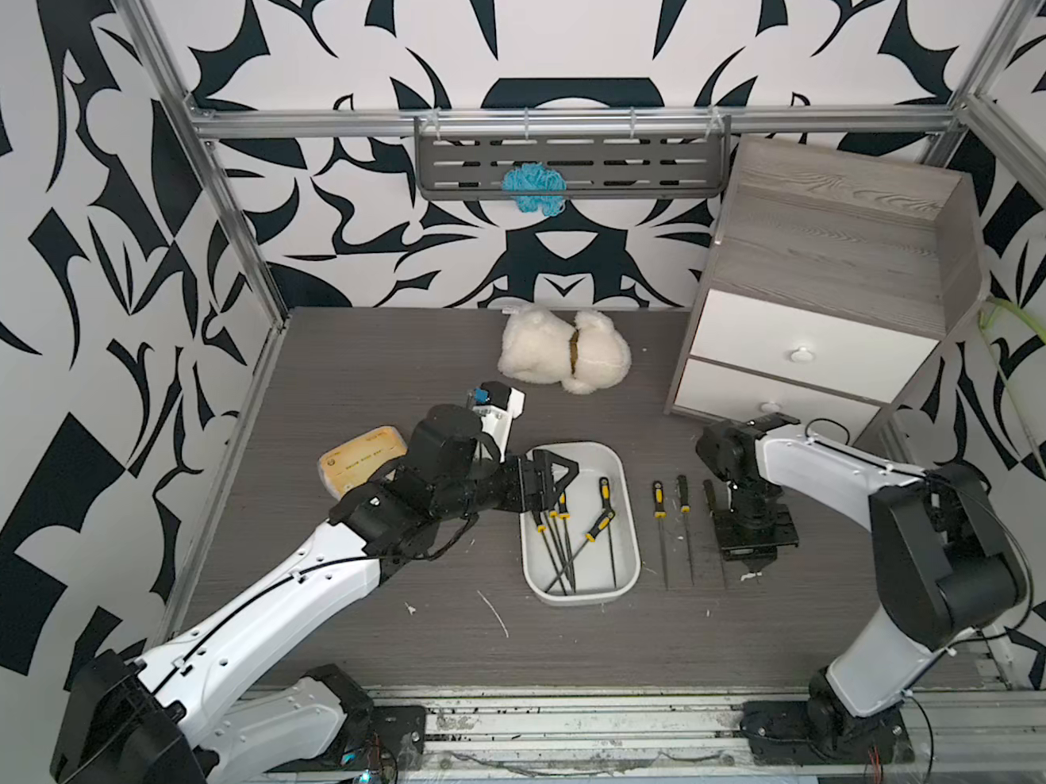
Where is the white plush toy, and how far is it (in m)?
(586, 355), 1.050 m
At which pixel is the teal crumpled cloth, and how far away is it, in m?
(532, 186), 0.925 m
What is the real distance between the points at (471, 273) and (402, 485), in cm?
67.5
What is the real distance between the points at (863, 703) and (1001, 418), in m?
0.500
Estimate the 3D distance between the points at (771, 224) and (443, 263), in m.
0.601
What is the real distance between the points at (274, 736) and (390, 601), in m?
0.324
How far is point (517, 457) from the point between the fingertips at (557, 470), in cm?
11.3
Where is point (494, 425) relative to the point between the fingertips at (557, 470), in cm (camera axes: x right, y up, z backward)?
-7.4, 6.1, 6.3
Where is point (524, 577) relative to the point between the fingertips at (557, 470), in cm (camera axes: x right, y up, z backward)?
-4.4, -15.7, -6.6
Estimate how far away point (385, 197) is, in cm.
106.3
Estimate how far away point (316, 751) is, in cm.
61.6
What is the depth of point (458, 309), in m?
1.243
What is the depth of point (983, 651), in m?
0.848
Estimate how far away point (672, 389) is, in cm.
102.1
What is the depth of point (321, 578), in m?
0.495
